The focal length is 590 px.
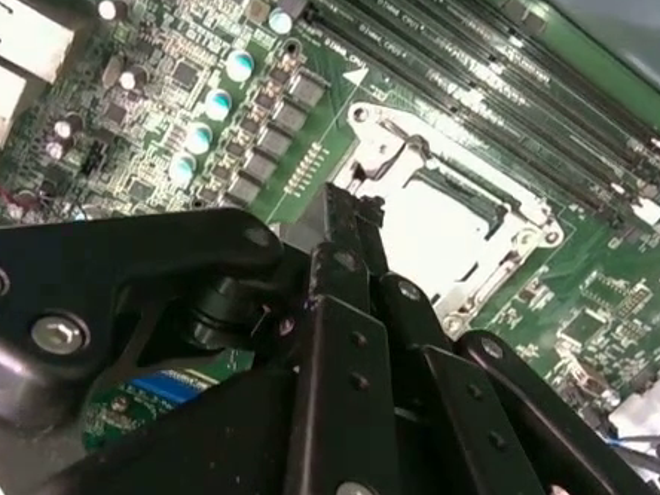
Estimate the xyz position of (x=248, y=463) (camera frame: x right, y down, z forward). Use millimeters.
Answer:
(-10, 26, 70)

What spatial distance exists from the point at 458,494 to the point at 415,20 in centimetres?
15.7

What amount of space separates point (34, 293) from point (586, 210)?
0.696ft

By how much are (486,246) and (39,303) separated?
0.608 feet

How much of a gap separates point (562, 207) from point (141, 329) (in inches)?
7.28

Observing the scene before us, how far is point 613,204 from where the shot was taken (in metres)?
0.23

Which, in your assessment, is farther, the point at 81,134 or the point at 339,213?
the point at 81,134

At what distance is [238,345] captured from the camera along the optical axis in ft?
0.37

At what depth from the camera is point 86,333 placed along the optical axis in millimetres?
73

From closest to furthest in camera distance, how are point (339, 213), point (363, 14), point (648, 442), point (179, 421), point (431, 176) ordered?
point (179, 421) < point (339, 213) < point (363, 14) < point (431, 176) < point (648, 442)

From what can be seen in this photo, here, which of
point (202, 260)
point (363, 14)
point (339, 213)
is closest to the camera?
point (202, 260)

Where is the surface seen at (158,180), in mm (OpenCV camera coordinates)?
(-63, -24, 212)

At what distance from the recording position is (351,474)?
0.223ft

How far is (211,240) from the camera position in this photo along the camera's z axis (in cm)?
10.7

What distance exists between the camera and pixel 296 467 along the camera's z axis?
2.67 inches

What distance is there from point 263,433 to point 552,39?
178mm

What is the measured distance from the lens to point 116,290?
0.08m

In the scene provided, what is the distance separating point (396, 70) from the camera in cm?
20.2

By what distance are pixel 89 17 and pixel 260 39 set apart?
2.10 inches

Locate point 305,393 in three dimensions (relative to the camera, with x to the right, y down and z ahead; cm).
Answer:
(-0.3, 2.0, 8.1)

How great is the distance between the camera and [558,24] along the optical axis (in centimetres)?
20.0

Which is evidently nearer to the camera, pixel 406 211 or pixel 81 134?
pixel 81 134

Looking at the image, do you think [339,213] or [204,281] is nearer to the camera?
[204,281]
